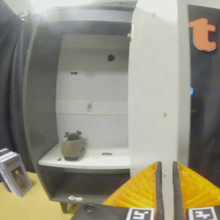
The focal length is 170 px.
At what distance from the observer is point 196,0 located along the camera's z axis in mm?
1247

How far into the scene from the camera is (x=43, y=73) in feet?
1.932

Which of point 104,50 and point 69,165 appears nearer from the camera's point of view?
point 69,165

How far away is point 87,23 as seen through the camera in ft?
1.751

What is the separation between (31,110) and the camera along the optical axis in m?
0.501

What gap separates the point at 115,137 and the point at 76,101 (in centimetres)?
26.2

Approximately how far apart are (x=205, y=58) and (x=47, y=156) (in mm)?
926

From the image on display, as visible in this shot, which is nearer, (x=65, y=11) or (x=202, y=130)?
(x=65, y=11)

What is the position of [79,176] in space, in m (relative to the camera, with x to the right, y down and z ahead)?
(-0.173, 0.357, 0.738)

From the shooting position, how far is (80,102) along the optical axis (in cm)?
77.3

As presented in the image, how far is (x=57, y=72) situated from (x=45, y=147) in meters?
0.398

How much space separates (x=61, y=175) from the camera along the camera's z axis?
2.340 feet

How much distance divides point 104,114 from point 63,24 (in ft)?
1.573

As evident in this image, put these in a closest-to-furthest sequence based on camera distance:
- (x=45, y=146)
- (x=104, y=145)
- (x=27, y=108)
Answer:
(x=27, y=108) < (x=45, y=146) < (x=104, y=145)

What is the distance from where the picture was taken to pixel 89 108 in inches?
30.51

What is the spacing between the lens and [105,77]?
771 mm

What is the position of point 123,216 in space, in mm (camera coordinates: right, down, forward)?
(0, 58, 64)
